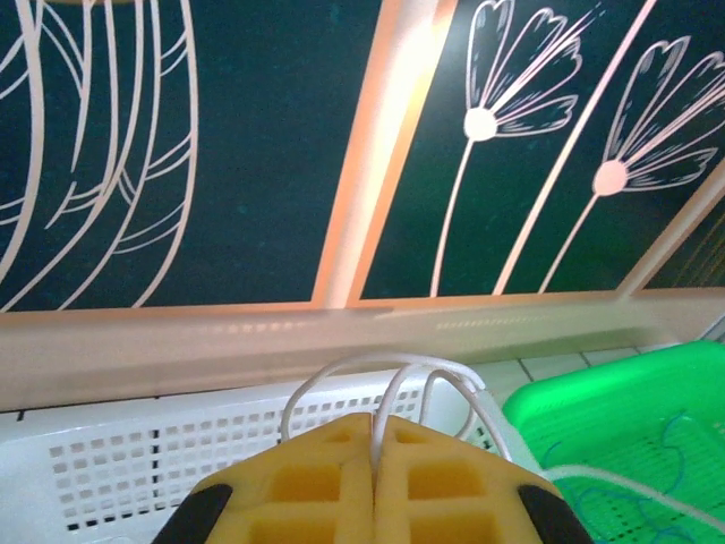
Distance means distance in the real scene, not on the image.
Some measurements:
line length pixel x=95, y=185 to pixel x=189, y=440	17.0 cm
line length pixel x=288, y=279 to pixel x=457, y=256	14.5 cm
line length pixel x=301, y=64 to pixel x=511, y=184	18.6 cm
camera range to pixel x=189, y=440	29.5 cm
